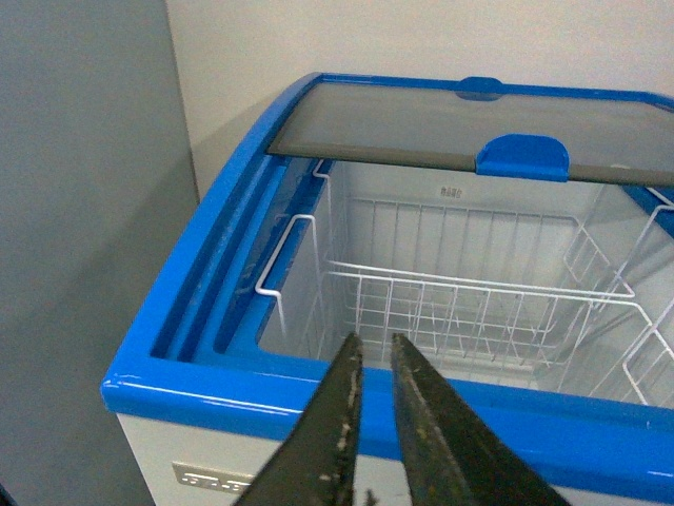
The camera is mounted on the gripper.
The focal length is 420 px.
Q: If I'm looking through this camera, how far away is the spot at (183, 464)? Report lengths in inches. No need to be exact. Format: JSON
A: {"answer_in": 10}
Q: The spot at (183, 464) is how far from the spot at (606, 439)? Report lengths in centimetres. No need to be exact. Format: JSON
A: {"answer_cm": 24}
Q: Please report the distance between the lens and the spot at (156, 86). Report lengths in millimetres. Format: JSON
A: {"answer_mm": 672}
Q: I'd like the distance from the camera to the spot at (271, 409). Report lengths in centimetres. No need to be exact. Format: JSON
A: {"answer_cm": 22}
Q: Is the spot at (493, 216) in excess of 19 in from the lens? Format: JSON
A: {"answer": true}
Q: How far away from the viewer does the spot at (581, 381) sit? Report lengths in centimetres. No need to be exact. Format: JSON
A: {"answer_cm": 59}
